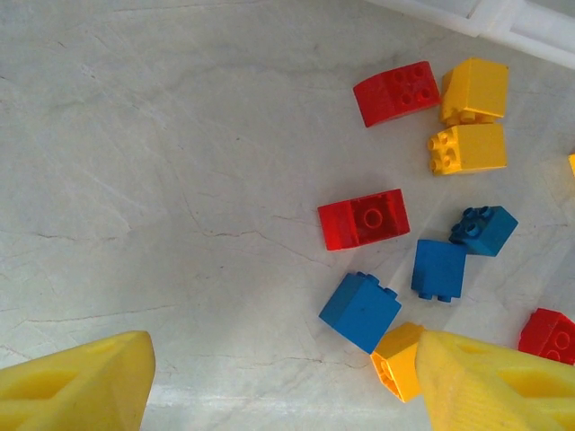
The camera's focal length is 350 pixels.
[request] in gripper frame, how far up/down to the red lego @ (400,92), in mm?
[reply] up by 43 millimetres
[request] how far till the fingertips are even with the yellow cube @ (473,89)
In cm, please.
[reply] roughly 19 centimetres
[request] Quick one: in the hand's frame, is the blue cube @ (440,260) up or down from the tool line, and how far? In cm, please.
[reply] down by 7 centimetres
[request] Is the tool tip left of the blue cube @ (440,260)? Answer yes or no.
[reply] yes
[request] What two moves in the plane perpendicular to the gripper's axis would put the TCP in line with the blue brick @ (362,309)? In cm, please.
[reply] right by 5 centimetres, down by 8 centimetres
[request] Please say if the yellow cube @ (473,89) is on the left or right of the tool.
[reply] right
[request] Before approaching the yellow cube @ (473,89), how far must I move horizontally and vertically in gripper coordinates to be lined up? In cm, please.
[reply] right by 13 centimetres, up by 5 centimetres
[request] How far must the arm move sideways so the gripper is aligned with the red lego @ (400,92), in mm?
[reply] right by 83 millimetres
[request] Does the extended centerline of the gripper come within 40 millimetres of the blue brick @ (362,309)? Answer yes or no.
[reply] no
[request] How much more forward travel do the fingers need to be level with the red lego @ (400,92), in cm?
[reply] roughly 19 centimetres
